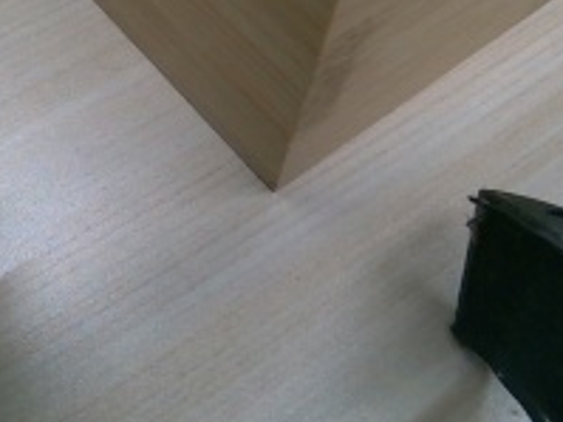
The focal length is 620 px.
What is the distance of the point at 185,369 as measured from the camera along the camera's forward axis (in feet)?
0.319

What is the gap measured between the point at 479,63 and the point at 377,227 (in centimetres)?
4.6

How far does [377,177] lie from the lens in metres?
0.119

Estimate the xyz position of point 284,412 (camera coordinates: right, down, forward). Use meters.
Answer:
(0.000, 0.031, 0.097)

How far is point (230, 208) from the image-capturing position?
11.1 centimetres

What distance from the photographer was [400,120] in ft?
0.412

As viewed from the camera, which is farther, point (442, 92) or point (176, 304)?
point (442, 92)

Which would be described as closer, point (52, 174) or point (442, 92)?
point (52, 174)

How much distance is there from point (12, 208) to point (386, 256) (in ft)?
0.218

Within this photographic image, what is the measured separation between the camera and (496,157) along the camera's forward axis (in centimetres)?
12.5

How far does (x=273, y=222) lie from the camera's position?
4.38 inches

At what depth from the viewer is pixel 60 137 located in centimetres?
11.2

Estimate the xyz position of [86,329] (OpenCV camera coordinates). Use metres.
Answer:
(-0.032, 0.019, 0.097)

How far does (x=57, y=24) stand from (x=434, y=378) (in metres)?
0.099

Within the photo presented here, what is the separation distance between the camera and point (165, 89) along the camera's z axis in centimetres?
12.1

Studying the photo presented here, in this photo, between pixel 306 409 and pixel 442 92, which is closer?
pixel 306 409

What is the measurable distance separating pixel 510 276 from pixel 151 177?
0.060 m

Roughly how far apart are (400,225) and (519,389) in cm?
3.6

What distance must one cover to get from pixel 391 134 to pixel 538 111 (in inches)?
1.19

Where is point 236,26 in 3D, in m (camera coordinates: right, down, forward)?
(-0.007, -0.028, 0.093)

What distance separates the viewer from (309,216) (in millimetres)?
113
